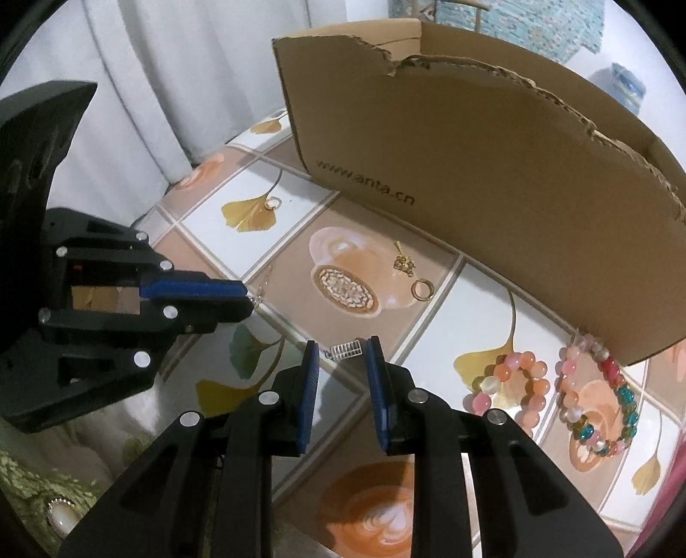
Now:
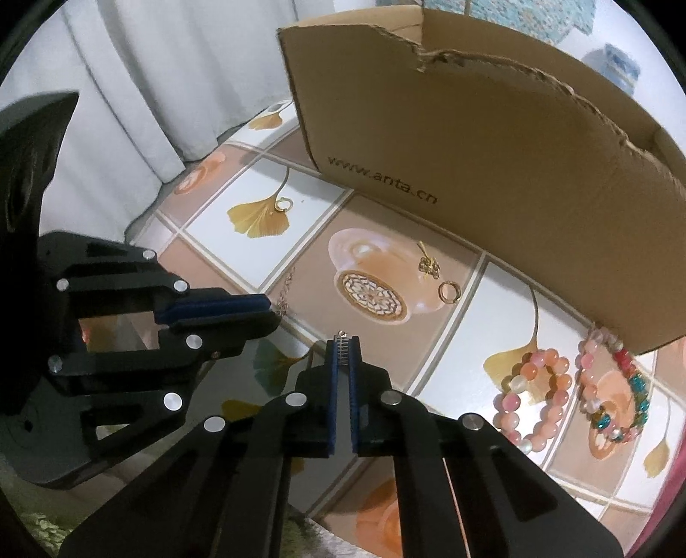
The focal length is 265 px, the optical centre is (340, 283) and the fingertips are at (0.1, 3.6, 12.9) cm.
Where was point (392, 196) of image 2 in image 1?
[374, 198]
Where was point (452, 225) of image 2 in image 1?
[430, 226]
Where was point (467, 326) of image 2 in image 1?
[438, 324]
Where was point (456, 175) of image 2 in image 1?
[430, 176]
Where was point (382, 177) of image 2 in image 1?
[364, 179]
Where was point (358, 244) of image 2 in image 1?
[337, 241]
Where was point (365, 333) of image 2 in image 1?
[335, 323]
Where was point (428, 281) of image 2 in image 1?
[401, 279]
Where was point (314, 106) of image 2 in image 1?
[303, 111]
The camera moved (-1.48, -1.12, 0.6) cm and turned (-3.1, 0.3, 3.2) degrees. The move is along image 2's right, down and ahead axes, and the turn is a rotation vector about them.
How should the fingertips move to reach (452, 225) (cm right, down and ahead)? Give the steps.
In image 1: (430, 226)
Lens distortion: too large to triangulate
Depth ≈ 14.5 cm
Right of the camera ≈ 6.7 cm
Down from the camera ≈ -3.5 cm
From the fingertips = (right, down, depth) - fingertips = (6.7, -3.5, 14.5) - (0.1, 3.6, 12.9) = (6.6, -7.1, 1.6) cm
Would closing now pinch that exact spot? no
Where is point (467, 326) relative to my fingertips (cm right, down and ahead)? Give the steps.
In image 1: (438, 324)
Lens distortion: too large to triangulate
Depth ≈ 12.6 cm
Right of the camera ≈ 6.7 cm
Down from the camera ≈ 2.3 cm
From the fingertips = (right, down, depth) - fingertips = (6.7, 2.3, 12.6) - (0.1, 3.6, 12.9) = (6.6, -1.3, -0.3) cm
Would closing now pinch that exact spot? no
